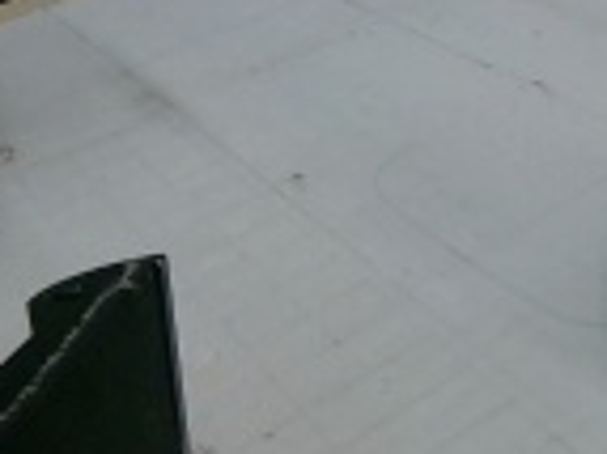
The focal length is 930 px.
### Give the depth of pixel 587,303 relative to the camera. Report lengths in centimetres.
Close to 28.4 cm.

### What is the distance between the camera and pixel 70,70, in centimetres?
Pixel 70,70 sits about 52.8 cm away.

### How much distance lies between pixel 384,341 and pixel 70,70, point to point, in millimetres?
The distance is about 304 mm.

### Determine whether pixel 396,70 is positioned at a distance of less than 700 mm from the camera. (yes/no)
yes

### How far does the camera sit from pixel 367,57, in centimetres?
Roughly 47.0 cm.

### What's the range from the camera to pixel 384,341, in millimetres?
292 mm from the camera.

